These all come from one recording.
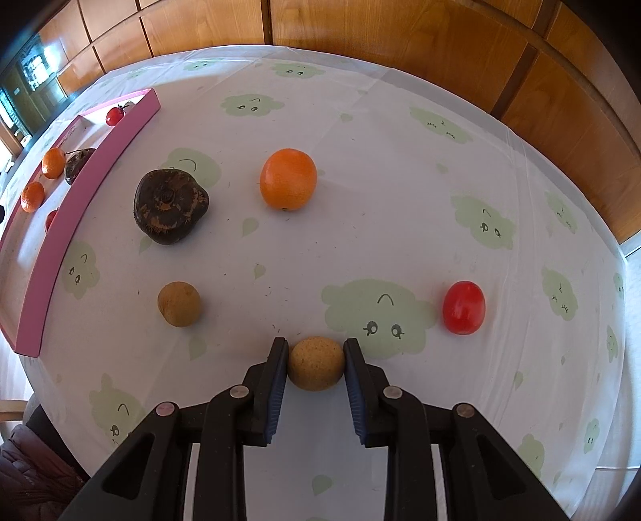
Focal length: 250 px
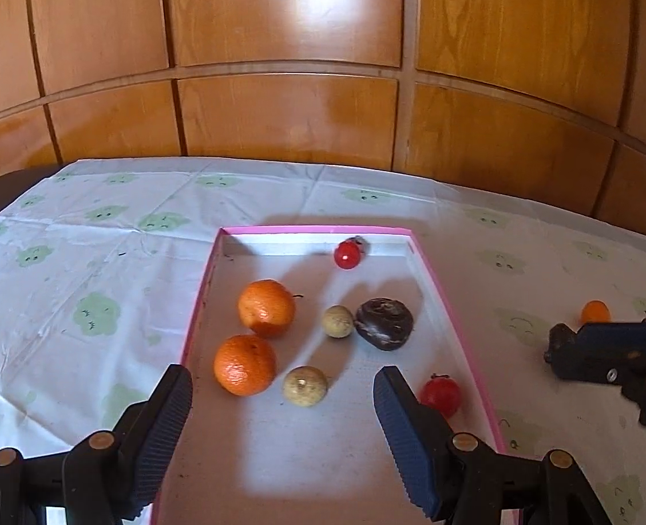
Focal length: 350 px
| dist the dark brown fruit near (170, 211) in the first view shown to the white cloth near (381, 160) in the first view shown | 152 millimetres |
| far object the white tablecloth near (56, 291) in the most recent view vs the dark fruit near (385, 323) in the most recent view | the white tablecloth |
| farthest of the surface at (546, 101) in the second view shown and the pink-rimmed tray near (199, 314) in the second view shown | the surface at (546, 101) in the second view shown |
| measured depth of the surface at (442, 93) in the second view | 458 millimetres |
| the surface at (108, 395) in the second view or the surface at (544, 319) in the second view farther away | the surface at (544, 319) in the second view |
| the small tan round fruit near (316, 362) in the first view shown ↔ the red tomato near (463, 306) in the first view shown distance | 84 millimetres |
